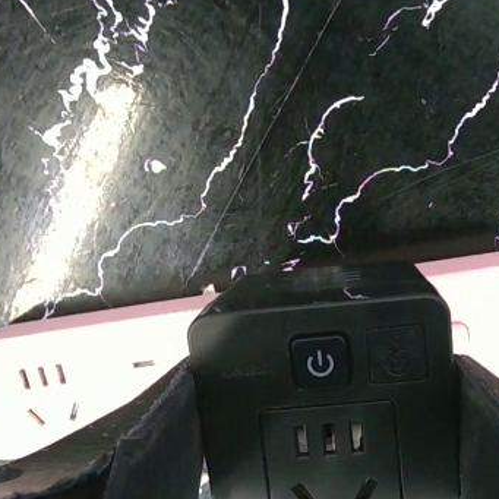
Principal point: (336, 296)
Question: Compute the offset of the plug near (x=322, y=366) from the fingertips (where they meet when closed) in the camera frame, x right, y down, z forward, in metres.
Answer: (-0.001, -0.004, -0.024)

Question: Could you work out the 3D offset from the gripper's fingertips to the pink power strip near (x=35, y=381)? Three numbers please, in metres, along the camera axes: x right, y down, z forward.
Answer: (-0.100, 0.010, 0.044)

